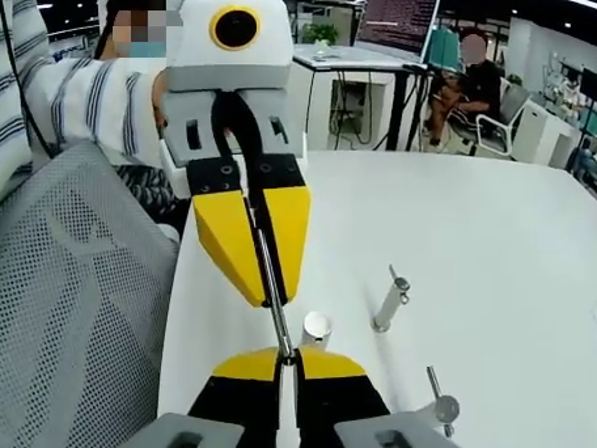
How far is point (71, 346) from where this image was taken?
146 millimetres

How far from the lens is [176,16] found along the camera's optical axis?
0.114 metres

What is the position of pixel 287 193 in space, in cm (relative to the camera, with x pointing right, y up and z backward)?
(-0.5, 1.4, -12.5)

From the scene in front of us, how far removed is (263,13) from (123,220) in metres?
0.229

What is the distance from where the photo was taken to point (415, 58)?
0.471 metres

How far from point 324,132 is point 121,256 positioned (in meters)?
1.836

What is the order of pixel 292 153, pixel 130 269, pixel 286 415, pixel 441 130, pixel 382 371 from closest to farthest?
pixel 292 153
pixel 286 415
pixel 382 371
pixel 130 269
pixel 441 130

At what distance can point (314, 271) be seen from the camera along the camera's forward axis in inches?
11.24

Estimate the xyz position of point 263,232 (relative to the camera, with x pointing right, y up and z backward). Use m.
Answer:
(-0.015, -0.004, -0.119)

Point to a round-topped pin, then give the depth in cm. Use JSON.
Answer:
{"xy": [316, 329], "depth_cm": 16.5}

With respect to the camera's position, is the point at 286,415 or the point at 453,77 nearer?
the point at 286,415

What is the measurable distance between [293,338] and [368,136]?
2.151 metres

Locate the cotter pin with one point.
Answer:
[282, 322]

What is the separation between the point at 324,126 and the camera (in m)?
1.871

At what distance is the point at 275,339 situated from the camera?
22.4 centimetres

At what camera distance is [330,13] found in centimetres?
419.9

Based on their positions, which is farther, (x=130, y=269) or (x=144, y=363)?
(x=130, y=269)

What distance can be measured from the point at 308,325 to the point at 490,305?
0.758 feet

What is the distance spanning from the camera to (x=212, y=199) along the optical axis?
110mm
